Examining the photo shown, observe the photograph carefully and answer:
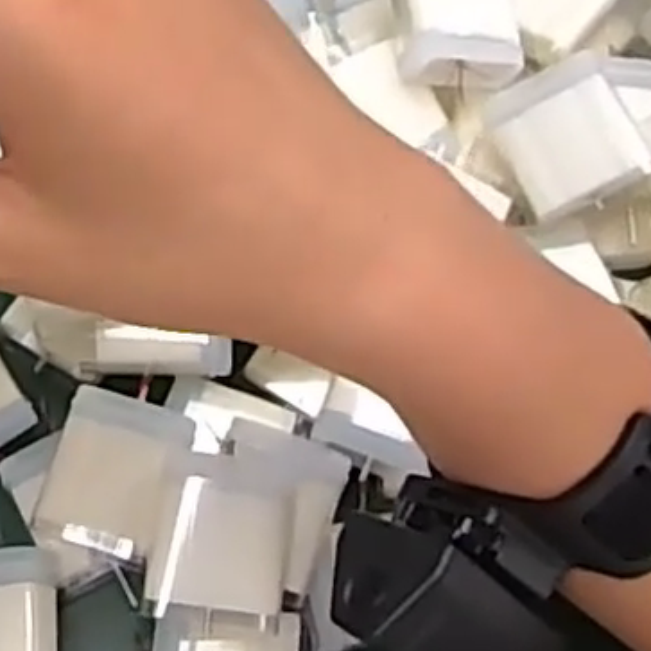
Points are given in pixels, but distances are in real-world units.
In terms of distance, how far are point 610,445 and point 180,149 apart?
12.9 centimetres

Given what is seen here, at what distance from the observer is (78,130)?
190 mm

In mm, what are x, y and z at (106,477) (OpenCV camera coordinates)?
(-70, 49, 358)

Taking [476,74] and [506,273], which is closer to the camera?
[506,273]

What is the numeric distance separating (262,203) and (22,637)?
19.5 cm

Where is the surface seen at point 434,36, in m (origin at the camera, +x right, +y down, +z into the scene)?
(0.035, -0.096, 0.398)

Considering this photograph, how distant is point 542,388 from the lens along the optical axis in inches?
10.15

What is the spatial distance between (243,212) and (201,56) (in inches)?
1.10

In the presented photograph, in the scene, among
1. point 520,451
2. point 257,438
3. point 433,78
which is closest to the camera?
point 520,451

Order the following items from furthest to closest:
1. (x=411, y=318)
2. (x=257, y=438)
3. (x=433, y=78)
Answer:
(x=433, y=78) → (x=257, y=438) → (x=411, y=318)

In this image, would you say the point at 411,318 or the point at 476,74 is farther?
the point at 476,74

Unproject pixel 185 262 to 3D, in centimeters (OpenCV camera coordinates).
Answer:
(-2.6, -1.1, 20.8)

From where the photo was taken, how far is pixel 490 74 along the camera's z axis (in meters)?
0.411

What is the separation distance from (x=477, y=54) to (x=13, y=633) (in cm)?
24.6

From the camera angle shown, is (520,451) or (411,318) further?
(520,451)

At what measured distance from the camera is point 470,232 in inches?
9.55

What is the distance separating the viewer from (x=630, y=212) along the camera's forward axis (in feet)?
1.409

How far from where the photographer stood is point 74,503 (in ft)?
1.161

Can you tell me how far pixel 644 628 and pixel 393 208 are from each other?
0.172 metres

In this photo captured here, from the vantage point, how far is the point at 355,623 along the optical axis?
0.922 feet

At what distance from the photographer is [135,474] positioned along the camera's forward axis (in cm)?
36.1

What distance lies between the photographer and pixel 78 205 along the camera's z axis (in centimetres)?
20.0

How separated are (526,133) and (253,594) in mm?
182
